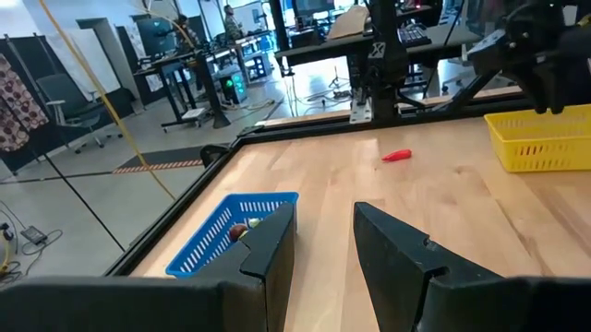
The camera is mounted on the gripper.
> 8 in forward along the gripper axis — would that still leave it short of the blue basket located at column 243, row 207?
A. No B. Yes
B
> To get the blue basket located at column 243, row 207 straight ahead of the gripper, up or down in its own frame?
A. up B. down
B
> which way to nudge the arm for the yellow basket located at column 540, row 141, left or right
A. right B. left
A
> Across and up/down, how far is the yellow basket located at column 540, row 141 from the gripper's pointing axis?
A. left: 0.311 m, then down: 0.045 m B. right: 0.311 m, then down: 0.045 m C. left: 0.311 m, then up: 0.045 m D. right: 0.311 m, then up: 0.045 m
B
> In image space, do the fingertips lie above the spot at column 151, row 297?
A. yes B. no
A
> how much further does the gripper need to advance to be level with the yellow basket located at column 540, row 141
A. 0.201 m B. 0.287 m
B
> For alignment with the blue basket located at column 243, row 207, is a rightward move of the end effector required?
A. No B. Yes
A
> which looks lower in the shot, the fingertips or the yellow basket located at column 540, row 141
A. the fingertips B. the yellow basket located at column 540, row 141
A
